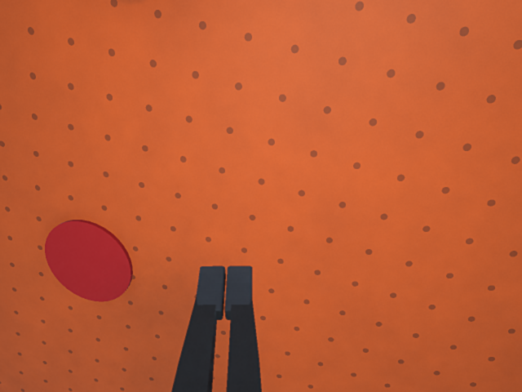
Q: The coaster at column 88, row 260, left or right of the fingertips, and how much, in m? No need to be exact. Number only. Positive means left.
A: 0.15
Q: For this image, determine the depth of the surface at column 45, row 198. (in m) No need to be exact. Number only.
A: 0.32
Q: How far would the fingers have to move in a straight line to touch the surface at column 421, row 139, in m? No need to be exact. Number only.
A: 0.18
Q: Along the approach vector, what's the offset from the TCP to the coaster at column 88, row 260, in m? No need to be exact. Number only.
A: 0.12
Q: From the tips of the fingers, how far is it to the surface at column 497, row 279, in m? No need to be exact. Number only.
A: 0.24
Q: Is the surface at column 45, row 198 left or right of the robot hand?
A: left
